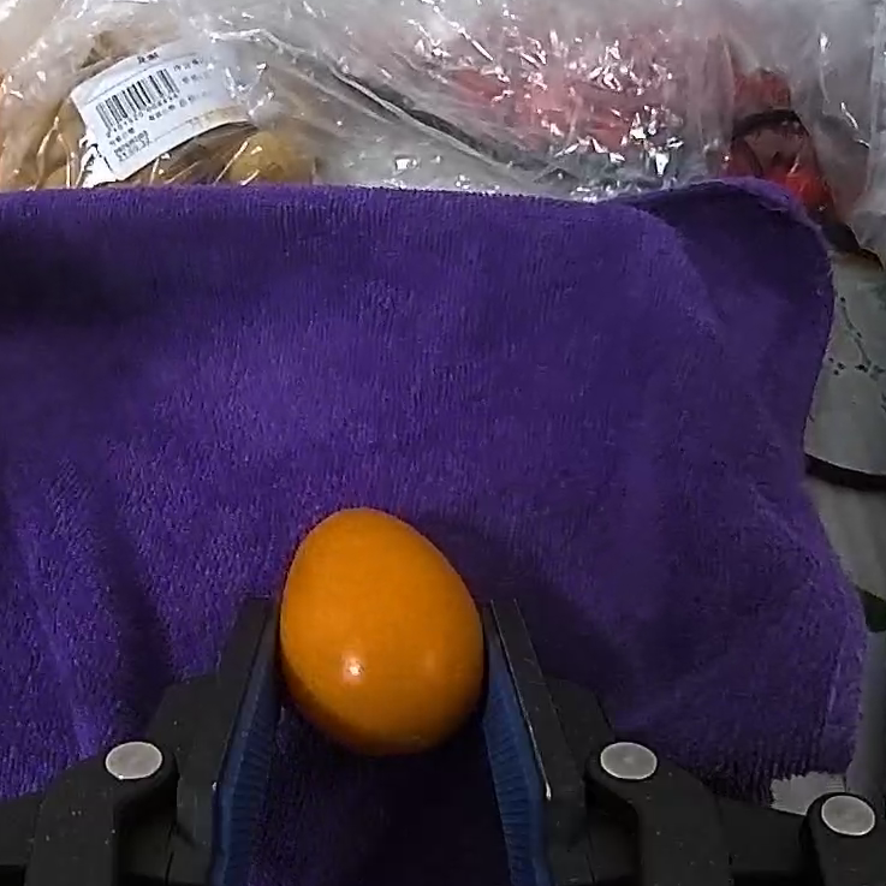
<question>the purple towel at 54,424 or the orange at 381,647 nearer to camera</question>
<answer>the orange</answer>
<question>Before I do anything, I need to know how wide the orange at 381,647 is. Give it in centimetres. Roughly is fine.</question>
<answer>3 centimetres</answer>
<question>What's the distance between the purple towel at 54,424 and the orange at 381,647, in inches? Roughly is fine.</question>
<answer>4 inches</answer>
